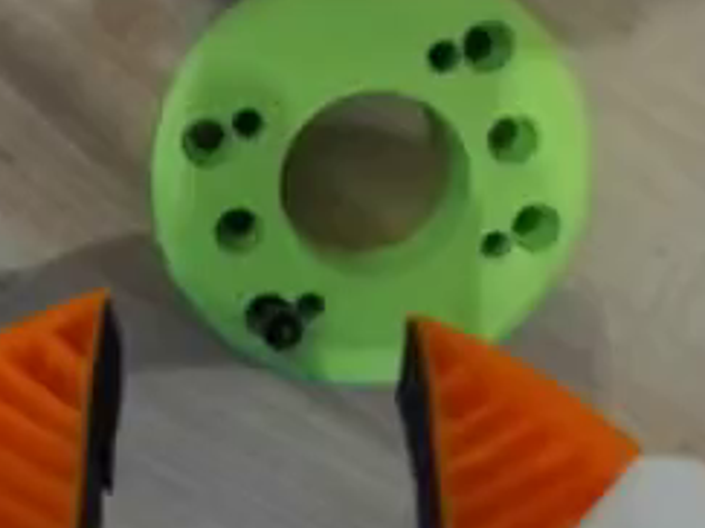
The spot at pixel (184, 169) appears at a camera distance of 211 mm.
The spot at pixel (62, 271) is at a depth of 230 mm.
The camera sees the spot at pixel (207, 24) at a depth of 224 mm.
